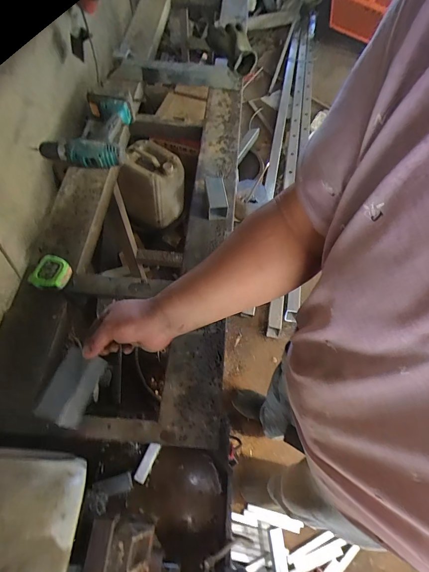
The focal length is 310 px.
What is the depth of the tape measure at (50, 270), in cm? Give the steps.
Edges: (59, 256), (39, 288)
Actual size ≈ 6.8 cm
Size in the image = √((59 - 39)² + (288 - 256)²) = 38 px
Distance from the camera = focal length · actual size / size in the image = 310 · 6.8 / 38 = 55.5 cm
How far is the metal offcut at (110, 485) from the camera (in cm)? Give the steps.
Edges: (92, 490), (132, 477)
Actual size ≈ 7.6 cm
Size in the image = √((132 - 92)² + (490 - 477)²) = 42 px
Distance from the camera = focal length · actual size / size in the image = 310 · 7.6 / 42 = 56.1 cm
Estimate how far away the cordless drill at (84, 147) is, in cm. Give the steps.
Edges: (37, 149), (123, 149)
Actual size ≈ 20.1 cm
Size in the image = 123 - 37 = 86 px
Distance from the camera = focal length · actual size / size in the image = 310 · 20.1 / 86 = 72.5 cm
